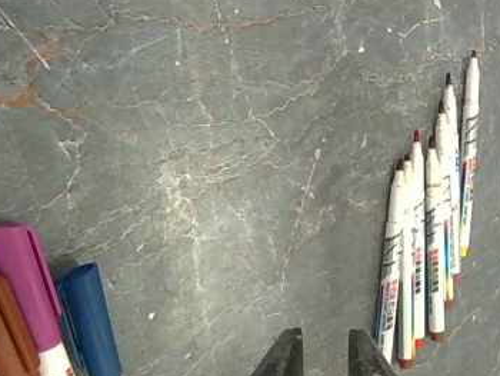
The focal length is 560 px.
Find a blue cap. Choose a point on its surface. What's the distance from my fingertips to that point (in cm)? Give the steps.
Where the fingertips would meet: at (324, 338), depth ≈ 14.9 cm
Blue cap: at (87, 323), depth ≈ 18.2 cm
Forward = object depth - fingertip depth = 18.2 - 14.9 = 3.3 cm
Right of the fingertips ≈ -7.8 cm
Down from the fingertips ≈ 0.0 cm
Straight-line distance = √(forward² + right² + down²) = √(3.3² + (-7.8)² + 0.0²) = 8.5 cm
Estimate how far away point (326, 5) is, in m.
0.254
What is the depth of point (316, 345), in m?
0.291
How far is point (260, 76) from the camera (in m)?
0.232
